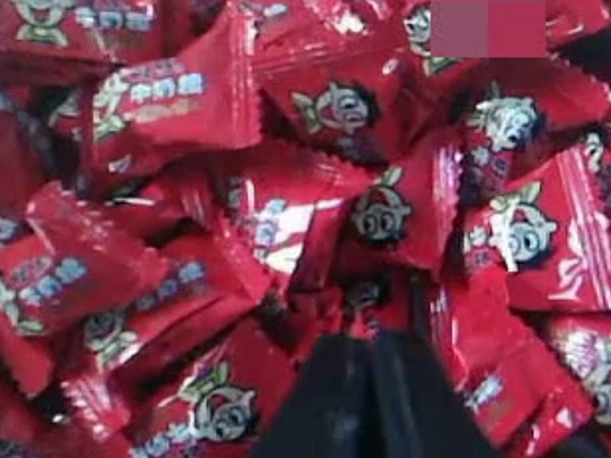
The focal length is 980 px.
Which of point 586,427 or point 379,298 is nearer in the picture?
point 586,427

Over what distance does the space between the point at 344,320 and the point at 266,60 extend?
0.171 ft

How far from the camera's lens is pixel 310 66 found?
177mm

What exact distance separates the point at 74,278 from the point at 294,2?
6.7 centimetres

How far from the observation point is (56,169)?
0.20 m

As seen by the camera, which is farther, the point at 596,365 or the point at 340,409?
the point at 596,365

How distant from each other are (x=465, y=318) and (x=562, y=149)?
0.04 m

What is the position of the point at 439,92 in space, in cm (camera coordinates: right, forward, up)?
(2.6, 18.7, 2.7)

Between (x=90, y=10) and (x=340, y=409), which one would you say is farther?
(x=90, y=10)

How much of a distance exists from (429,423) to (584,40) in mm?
117

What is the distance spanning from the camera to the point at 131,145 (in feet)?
0.62

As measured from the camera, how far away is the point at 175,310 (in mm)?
185

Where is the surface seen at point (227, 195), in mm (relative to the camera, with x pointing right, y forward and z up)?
(-15, 194, 7)

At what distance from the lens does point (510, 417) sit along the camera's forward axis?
17.2 centimetres

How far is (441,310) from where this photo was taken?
0.19 meters

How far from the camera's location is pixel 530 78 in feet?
0.61

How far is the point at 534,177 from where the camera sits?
179mm
